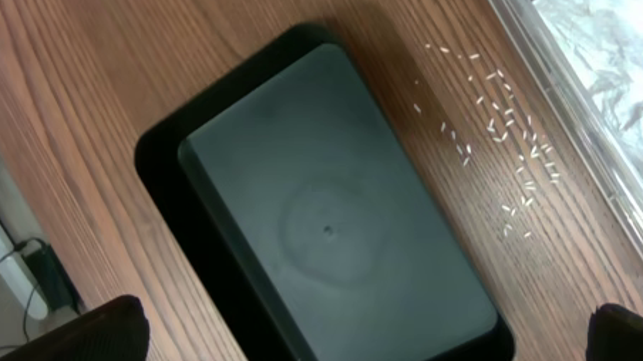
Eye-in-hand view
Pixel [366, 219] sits 0.358 meters from the camera.
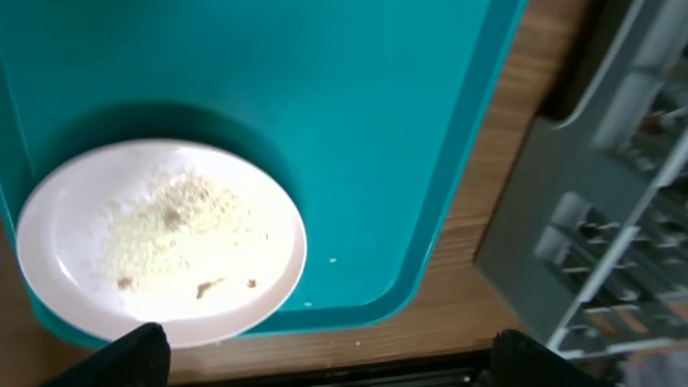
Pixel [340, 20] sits 0.238 meters from the camera.
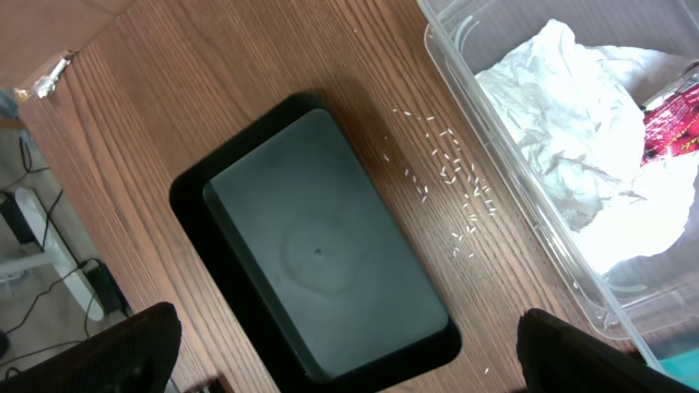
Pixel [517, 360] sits 0.333 meters from the camera.
